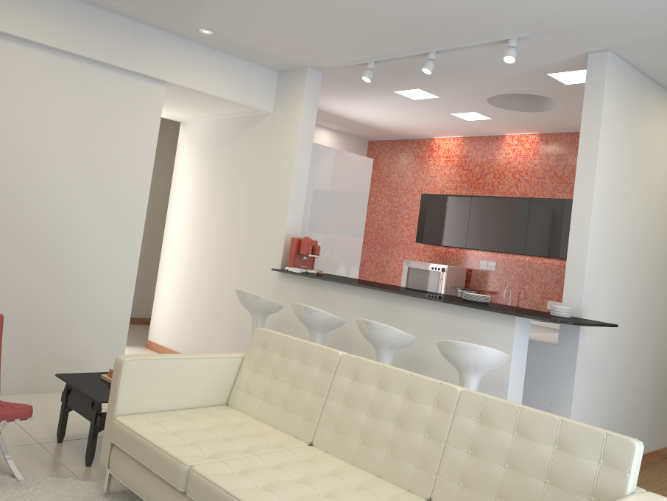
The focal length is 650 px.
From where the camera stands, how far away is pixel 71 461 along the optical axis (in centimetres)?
404

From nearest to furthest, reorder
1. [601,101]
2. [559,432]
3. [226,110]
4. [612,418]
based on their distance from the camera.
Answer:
[559,432]
[601,101]
[612,418]
[226,110]

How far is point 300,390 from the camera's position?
3664 millimetres

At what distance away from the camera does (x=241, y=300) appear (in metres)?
5.73

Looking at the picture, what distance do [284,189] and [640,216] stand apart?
3172 mm

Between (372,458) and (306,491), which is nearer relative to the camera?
(306,491)

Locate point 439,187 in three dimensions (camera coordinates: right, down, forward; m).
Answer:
(1.45, -0.86, 8.87)

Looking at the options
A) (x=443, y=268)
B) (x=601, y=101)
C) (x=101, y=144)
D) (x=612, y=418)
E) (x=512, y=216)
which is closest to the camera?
(x=601, y=101)

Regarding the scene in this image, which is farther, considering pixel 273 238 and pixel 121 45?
pixel 273 238

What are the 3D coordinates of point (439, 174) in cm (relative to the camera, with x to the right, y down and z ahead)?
(145, -105, 889)

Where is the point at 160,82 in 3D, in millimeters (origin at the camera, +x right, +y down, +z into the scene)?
(-1565, -1517, 5820)

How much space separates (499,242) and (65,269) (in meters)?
4.76

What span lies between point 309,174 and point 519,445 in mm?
4317

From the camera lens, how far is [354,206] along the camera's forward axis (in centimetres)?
709

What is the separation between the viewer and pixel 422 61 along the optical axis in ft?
18.4

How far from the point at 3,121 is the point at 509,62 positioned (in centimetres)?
387

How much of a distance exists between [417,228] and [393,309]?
159 inches

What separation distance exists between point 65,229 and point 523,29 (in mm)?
3925

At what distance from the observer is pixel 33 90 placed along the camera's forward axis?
201 inches

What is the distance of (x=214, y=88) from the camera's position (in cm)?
610

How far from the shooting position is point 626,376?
531 centimetres

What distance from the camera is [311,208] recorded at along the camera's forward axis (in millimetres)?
6674

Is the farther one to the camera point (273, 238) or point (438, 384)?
point (273, 238)
